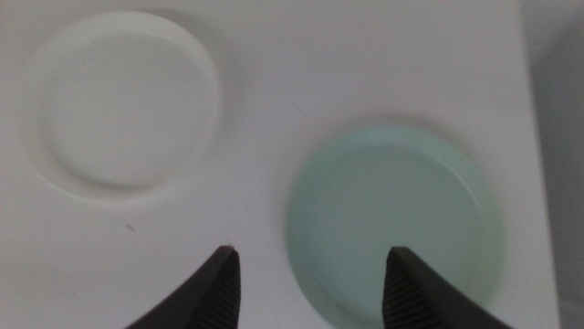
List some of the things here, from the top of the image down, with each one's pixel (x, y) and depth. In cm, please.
1. white plate: [113, 104], 40.4 cm
2. light green plate: [371, 190], 37.3 cm

